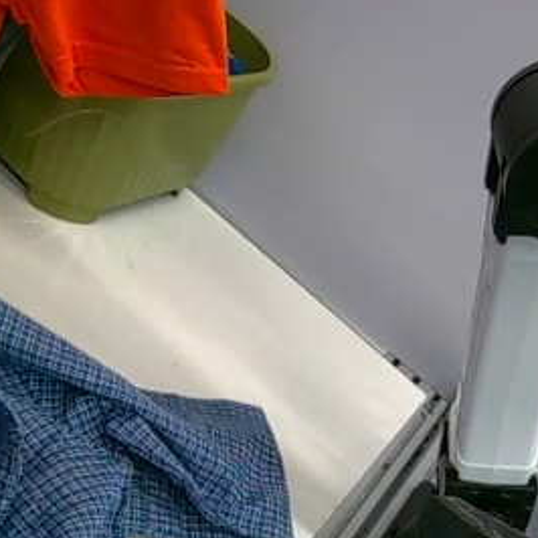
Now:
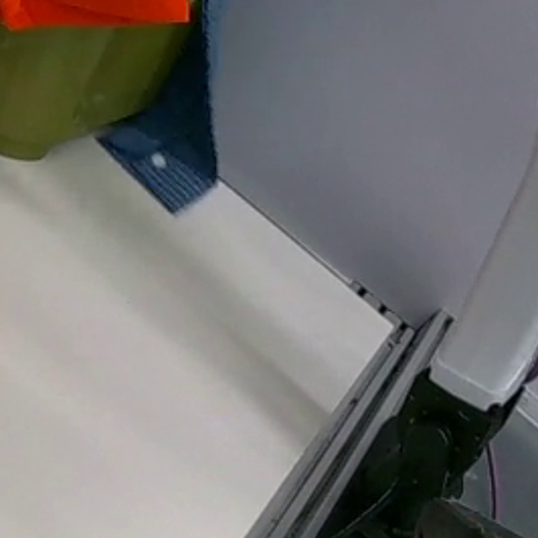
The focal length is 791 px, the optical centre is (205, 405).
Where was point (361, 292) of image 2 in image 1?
[395, 362]
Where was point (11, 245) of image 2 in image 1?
[59, 299]
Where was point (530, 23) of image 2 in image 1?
out of view
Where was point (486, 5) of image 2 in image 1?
hidden
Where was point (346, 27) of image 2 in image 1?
[384, 112]
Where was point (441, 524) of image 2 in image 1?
on the gripper
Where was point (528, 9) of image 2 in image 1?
out of view
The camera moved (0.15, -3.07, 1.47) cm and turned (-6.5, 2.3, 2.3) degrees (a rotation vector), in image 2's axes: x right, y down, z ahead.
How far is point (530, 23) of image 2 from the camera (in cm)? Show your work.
Same point in image 1: out of view, so can't triangulate
Depth ≈ 69.6 cm
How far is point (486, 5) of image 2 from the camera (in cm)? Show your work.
Same point in image 1: hidden, so can't triangulate
Depth ≈ 70.4 cm
